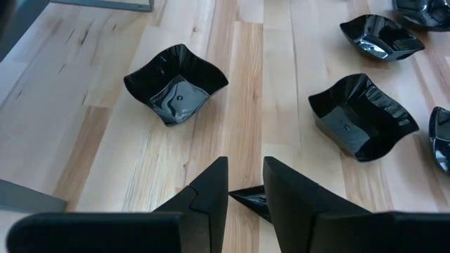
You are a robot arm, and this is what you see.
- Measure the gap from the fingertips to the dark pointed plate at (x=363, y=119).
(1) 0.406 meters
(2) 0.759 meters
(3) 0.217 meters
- (3)
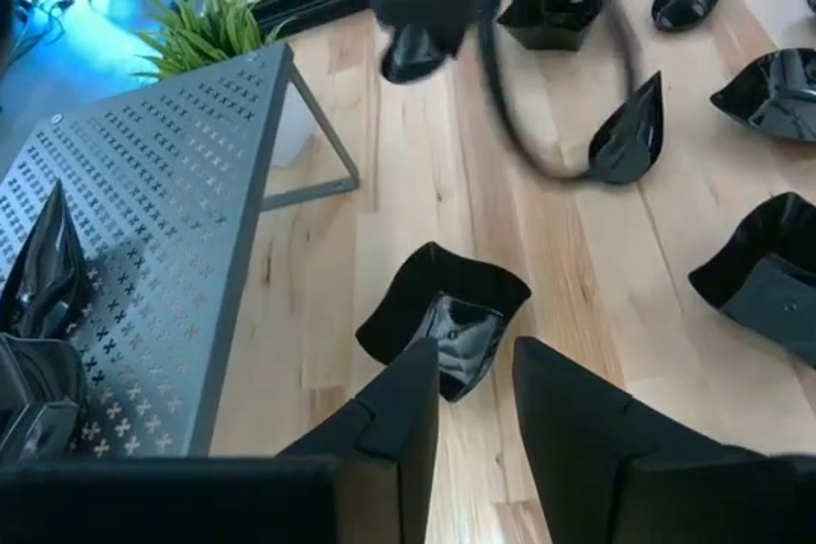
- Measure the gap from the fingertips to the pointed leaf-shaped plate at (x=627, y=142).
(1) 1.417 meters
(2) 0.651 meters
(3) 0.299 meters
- (3)
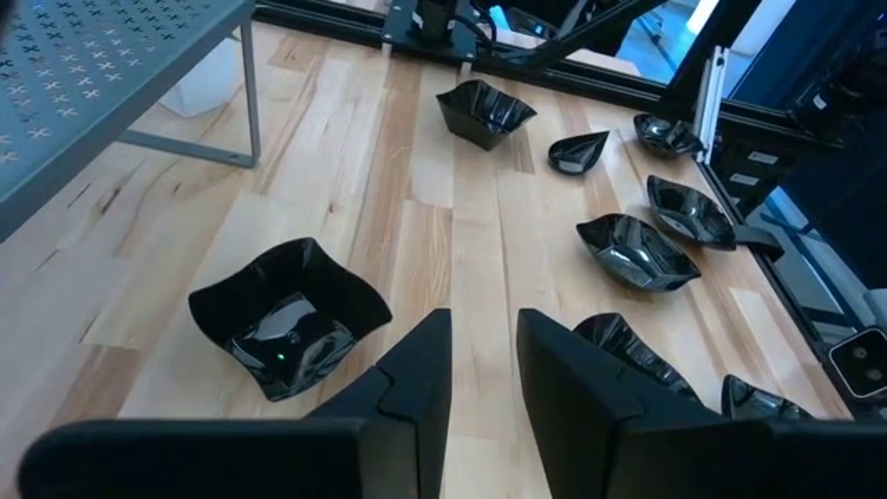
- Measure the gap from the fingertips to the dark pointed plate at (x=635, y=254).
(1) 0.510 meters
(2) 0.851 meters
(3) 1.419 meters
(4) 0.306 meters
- (4)
